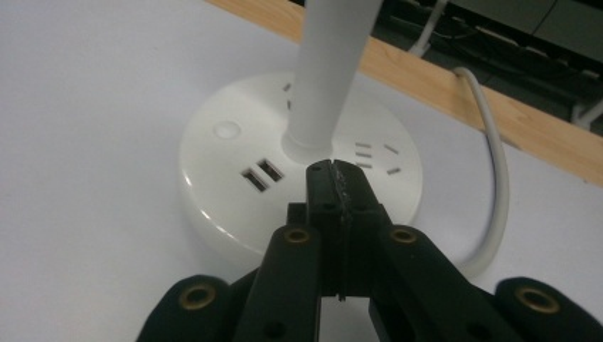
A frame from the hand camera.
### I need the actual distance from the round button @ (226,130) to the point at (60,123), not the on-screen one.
10.2 centimeters

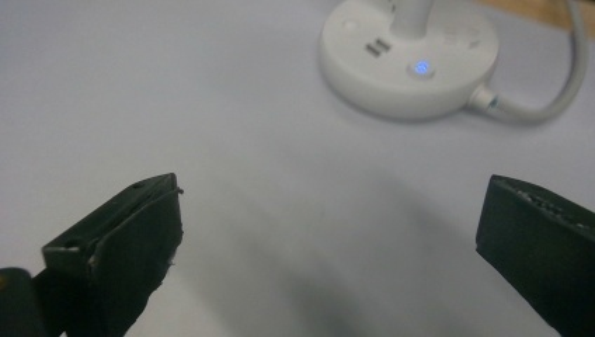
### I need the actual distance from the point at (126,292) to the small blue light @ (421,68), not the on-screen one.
18.7 centimeters

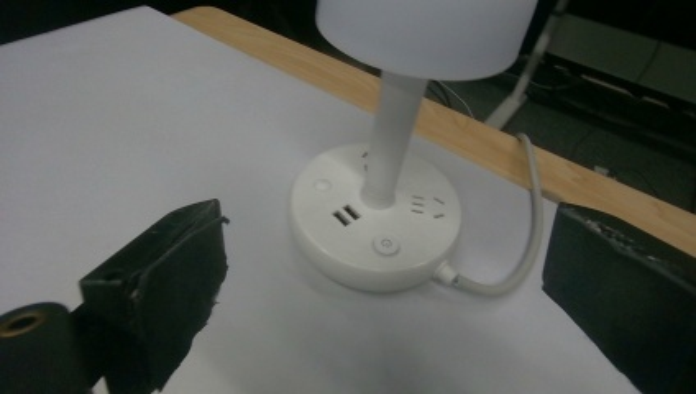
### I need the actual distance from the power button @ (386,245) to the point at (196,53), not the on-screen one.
33.6 centimeters

